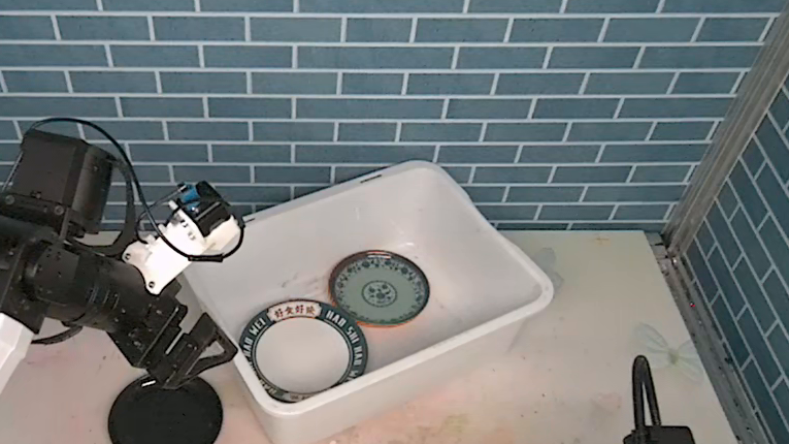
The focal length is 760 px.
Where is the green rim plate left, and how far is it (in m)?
(299, 351), 1.068 m
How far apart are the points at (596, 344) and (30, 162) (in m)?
0.868
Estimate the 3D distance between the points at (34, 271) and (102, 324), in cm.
12.7
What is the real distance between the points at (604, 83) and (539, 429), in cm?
48.9
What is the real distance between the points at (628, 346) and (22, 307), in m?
0.928
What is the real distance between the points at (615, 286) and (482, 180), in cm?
26.9
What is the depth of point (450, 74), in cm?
104.4
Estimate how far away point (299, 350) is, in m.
1.068
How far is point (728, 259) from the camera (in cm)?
115.4
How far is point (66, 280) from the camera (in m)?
0.506
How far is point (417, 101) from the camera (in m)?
1.074
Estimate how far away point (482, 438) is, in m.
1.008
